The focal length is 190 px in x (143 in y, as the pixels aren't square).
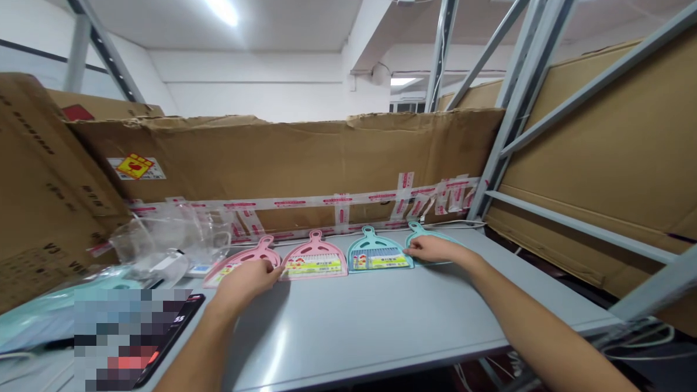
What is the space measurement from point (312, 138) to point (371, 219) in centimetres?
39.0

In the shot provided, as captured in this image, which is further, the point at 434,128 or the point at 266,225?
the point at 266,225

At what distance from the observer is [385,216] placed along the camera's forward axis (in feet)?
2.091

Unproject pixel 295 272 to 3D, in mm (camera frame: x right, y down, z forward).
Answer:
(-133, 252, 468)

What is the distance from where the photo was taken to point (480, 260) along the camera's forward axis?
380 millimetres

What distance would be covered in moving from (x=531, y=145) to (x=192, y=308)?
938 mm

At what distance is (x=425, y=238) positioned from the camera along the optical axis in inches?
18.28

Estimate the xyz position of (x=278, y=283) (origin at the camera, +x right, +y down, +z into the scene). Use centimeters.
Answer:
(-16.9, 27.9, 45.0)

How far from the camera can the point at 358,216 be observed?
59.5 centimetres

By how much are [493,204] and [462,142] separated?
1.037 feet

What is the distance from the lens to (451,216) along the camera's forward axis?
69.6 centimetres

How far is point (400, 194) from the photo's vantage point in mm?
564

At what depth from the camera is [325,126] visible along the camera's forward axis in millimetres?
418

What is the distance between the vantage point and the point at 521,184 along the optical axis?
0.539 metres

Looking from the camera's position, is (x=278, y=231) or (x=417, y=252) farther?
(x=278, y=231)

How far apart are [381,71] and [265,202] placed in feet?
11.015

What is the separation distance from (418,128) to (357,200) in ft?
0.970

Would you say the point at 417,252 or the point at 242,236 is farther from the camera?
the point at 242,236

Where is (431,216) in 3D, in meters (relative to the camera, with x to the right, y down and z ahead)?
(0.300, 0.101, 0.685)

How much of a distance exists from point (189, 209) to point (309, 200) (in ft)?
0.998

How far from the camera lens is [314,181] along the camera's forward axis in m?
0.492
